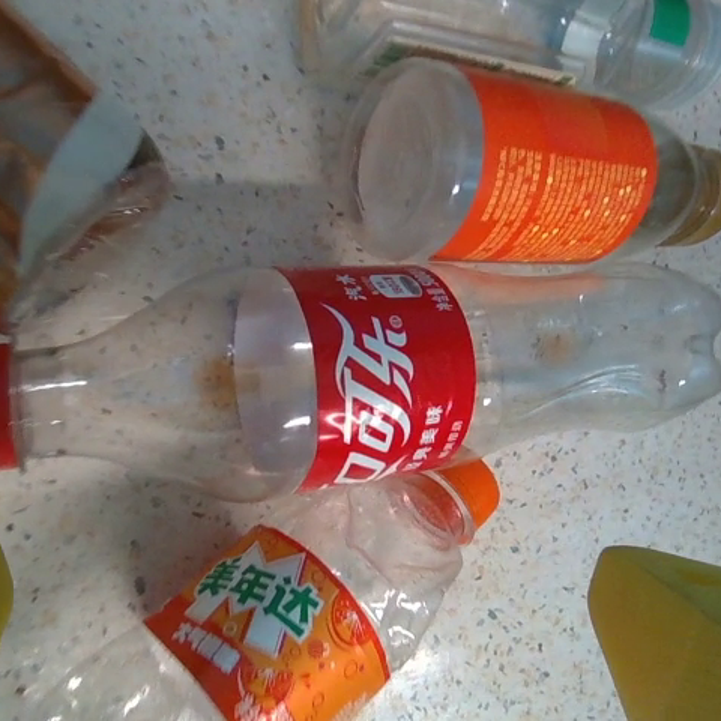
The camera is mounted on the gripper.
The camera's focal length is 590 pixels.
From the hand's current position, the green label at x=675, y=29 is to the right.
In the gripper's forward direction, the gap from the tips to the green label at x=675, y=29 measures 0.172 meters.
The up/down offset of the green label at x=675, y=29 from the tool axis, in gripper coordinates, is 0.084 meters up.
